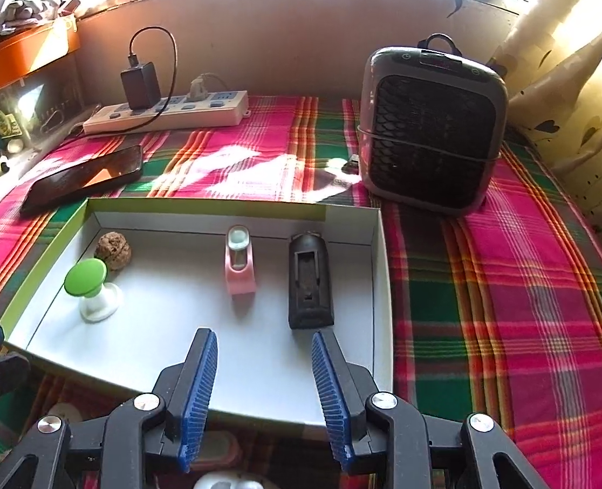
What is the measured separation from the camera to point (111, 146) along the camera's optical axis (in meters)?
0.398

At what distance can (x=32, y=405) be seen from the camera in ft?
0.478

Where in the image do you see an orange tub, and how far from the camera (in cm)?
(15, 53), 30.9 cm

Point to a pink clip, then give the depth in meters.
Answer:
[240,264], 0.212 meters

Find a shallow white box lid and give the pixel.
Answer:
(380, 270)

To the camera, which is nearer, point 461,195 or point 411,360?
point 411,360

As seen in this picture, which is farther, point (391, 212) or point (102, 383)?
point (391, 212)

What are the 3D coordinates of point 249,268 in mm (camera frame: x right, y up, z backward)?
(-32, -15, -206)

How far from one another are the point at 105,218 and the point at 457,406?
303mm

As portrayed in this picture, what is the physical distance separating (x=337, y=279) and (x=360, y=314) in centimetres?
3.2

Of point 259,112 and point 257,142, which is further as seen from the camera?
point 259,112

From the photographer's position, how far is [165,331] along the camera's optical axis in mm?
194

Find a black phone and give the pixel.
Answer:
(82, 178)

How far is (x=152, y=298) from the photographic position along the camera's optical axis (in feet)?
0.693

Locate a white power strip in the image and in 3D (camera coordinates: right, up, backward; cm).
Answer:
(167, 111), at (-17.8, 18.5, -40.3)

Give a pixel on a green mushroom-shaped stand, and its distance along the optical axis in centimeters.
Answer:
(88, 283), 18.2 centimeters

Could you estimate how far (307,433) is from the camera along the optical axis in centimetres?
13.5

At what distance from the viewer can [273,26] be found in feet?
1.468

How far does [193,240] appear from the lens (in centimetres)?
25.1

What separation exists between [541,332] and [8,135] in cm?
82.2

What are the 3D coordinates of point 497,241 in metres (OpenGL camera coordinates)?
(0.175, 0.004, -0.258)

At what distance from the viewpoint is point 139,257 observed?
0.239 m

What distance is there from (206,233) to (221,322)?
3.26 inches
